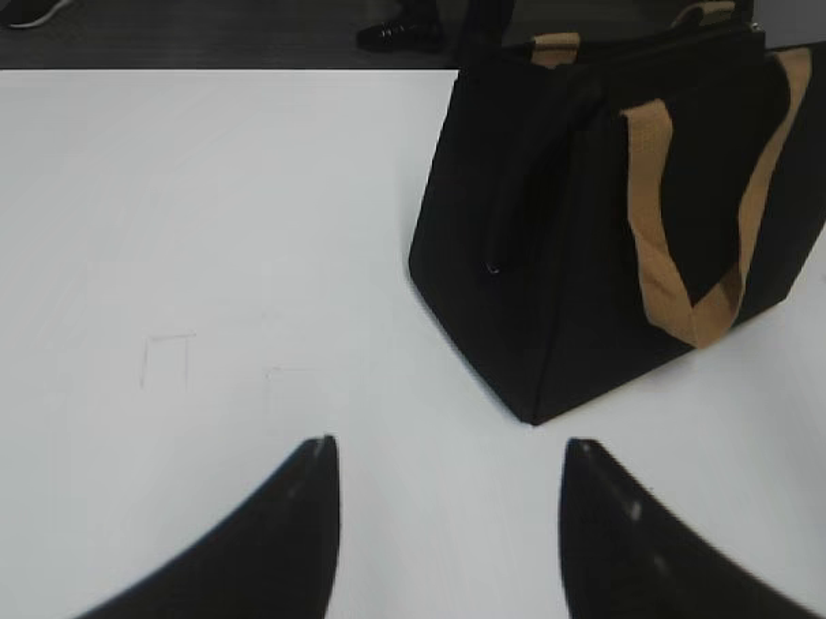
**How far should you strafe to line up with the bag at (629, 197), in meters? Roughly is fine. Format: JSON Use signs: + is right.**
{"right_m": 0.08}

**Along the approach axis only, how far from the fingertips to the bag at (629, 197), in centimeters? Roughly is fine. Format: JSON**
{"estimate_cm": 21}

